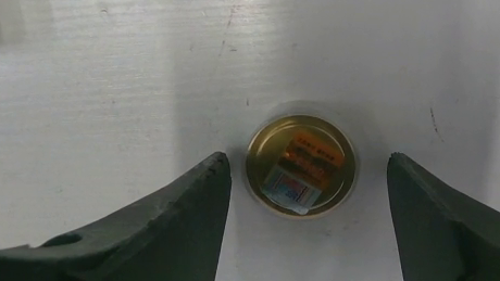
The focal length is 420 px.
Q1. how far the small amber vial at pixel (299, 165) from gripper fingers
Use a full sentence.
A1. Right now, the small amber vial at pixel (299, 165) is 0.012 meters from the gripper tips.

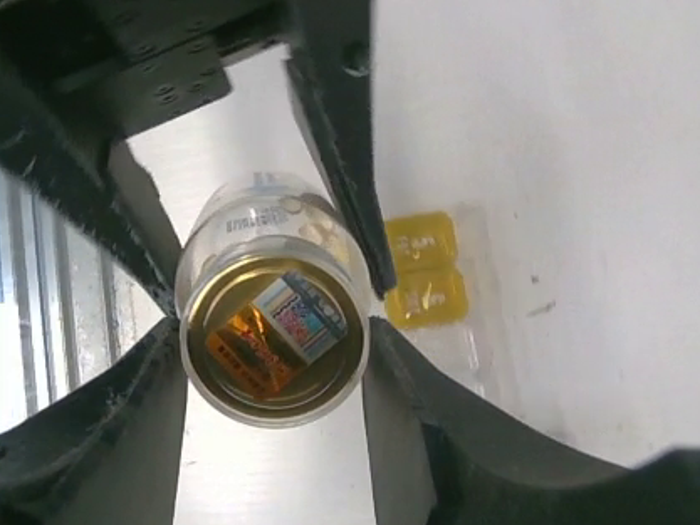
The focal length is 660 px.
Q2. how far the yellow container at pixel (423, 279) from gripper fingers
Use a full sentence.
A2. Right now, the yellow container at pixel (423, 279) is 0.204 meters from the gripper tips.

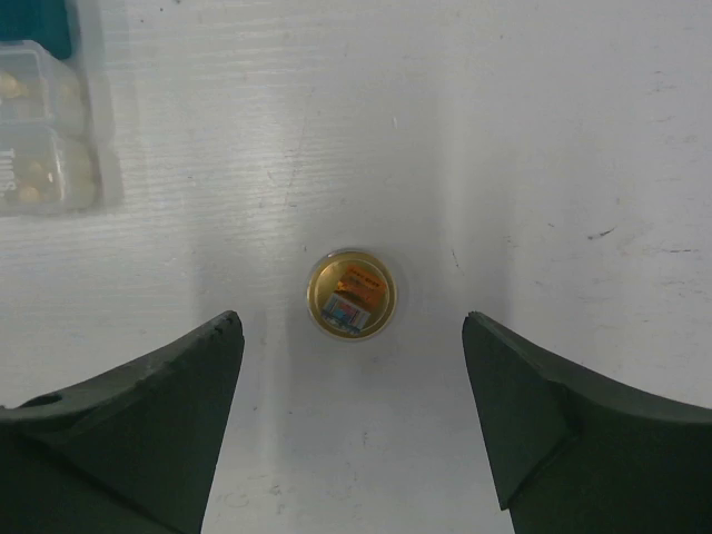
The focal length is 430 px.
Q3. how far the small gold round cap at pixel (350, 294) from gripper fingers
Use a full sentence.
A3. Right now, the small gold round cap at pixel (350, 294) is 0.027 meters from the gripper tips.

